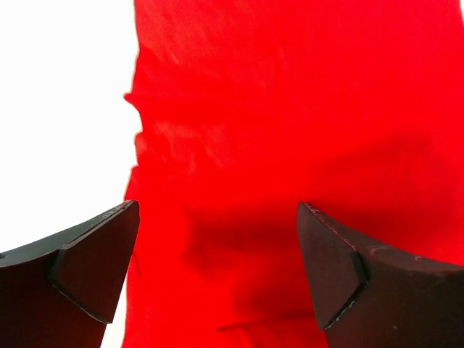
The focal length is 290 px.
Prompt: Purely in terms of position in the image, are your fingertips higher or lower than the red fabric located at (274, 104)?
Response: Lower.

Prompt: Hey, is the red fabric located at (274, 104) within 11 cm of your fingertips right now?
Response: Yep.

